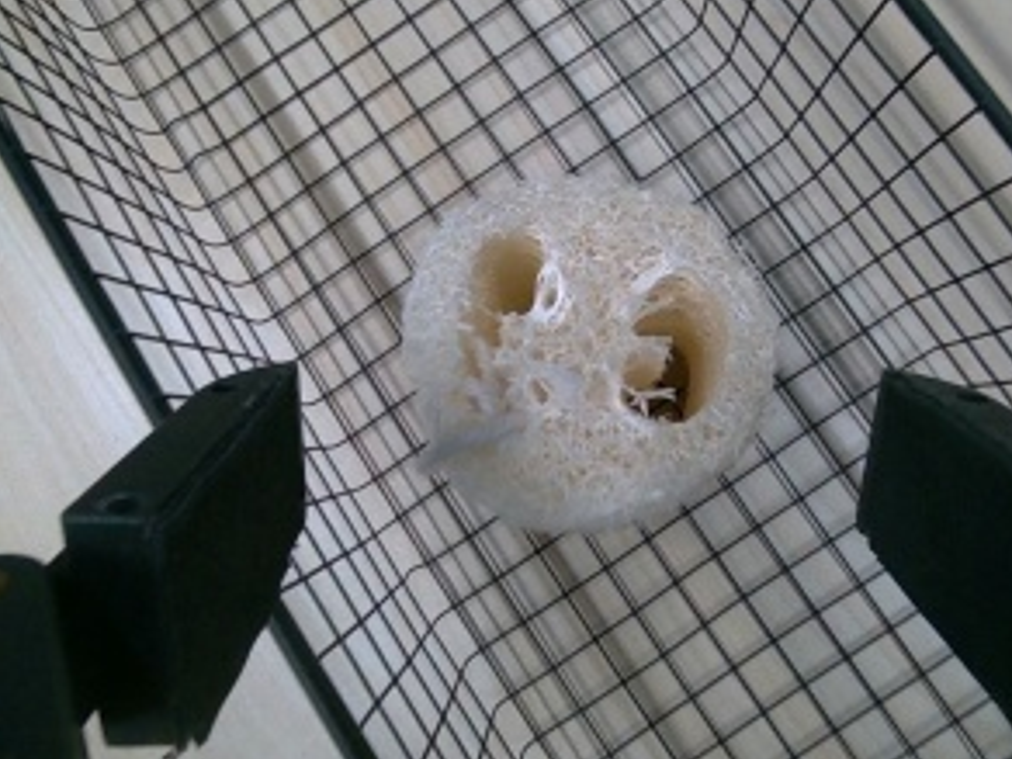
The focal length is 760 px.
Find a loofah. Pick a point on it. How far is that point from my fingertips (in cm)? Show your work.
Where the fingertips would meet: at (567, 393), depth ~ 11.2 cm
Loofah: at (590, 351), depth ~ 12.0 cm
Ahead = object depth - fingertip depth = 12.0 - 11.2 = 0.8 cm
Right of the fingertips ~ 0.4 cm
Down from the fingertips ~ -0.6 cm
Total distance = sqrt(ahead**2 + right**2 + down**2) = sqrt(0.8**2 + 0.4**2 + (-0.6)**2) = 1.1 cm
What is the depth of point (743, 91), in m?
0.20
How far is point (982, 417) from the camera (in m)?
0.08
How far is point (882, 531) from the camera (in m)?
0.09
